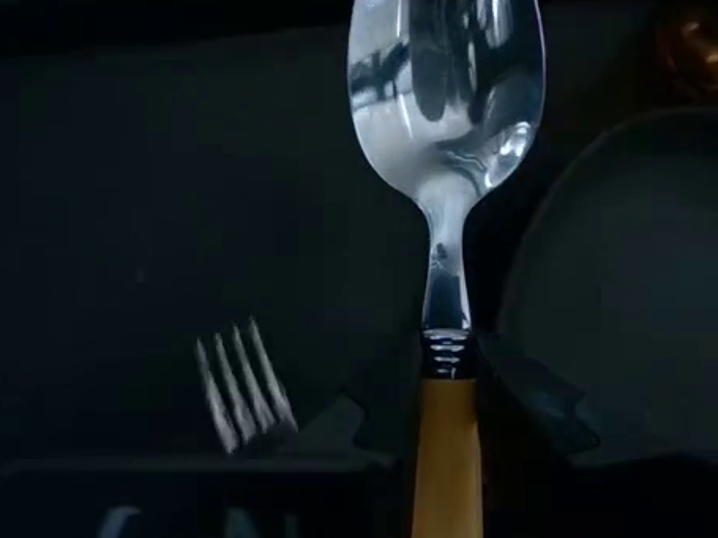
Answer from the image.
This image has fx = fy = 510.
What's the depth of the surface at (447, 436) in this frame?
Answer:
~0.096 m.
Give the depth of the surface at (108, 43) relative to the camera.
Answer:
~0.170 m.
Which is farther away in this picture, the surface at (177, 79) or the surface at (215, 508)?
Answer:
The surface at (177, 79).
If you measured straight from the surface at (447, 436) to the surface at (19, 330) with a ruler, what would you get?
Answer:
~0.128 m.
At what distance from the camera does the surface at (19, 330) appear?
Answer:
~0.154 m.
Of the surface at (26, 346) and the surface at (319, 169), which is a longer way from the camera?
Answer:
The surface at (319, 169).
